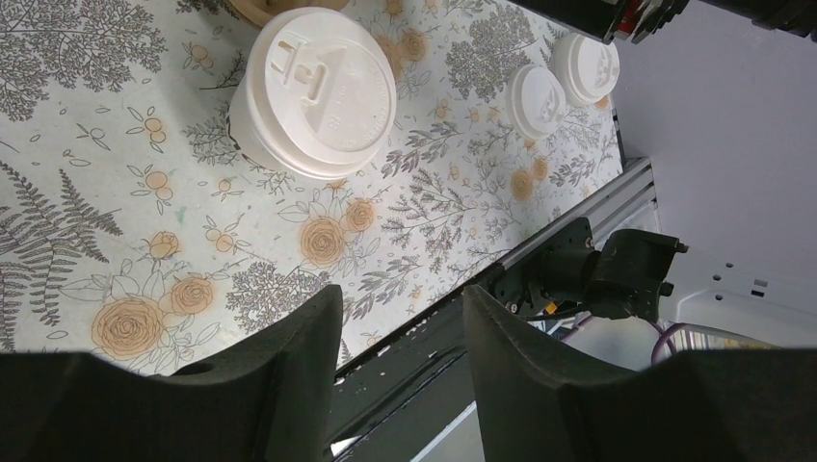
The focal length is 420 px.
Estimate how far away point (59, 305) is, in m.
0.249
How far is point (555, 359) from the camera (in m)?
0.078
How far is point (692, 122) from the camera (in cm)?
61.4
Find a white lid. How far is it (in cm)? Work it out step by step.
Pixel: (537, 103)
Opposite edges: (537, 66), (537, 139)
Span in pixels = 139 - 66 = 73 px
Physical span ~ 8.3 cm
Depth = focal length * physical span / span in pixels = 420 * 8.3 / 73 = 47.8 cm
